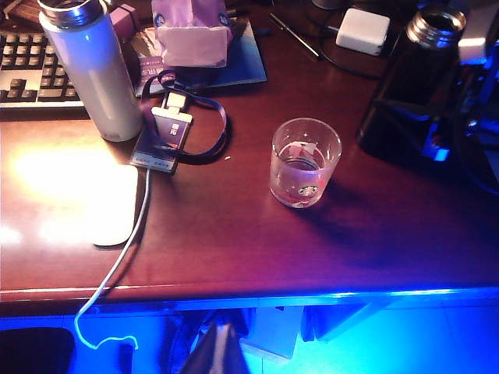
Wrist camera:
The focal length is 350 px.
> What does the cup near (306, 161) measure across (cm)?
7.5
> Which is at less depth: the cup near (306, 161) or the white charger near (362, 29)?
cup
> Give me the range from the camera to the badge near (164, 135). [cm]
50.6
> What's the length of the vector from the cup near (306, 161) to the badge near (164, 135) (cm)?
20.6
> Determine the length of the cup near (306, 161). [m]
0.113
